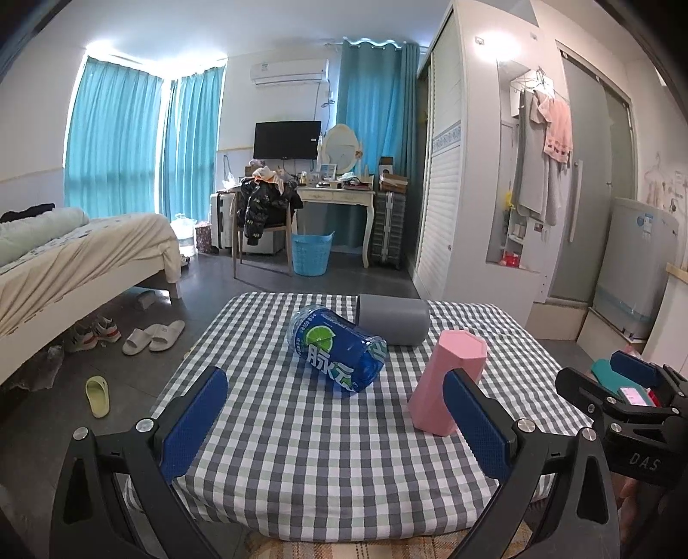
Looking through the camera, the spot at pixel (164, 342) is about 110.0 cm away.
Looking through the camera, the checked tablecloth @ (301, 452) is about 20.8 cm away.
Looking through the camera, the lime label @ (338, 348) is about 27.6 cm away.
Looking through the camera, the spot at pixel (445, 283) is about 127.4 cm away.
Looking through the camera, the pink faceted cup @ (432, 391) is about 22.4 cm away.
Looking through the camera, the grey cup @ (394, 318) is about 35.1 cm away.
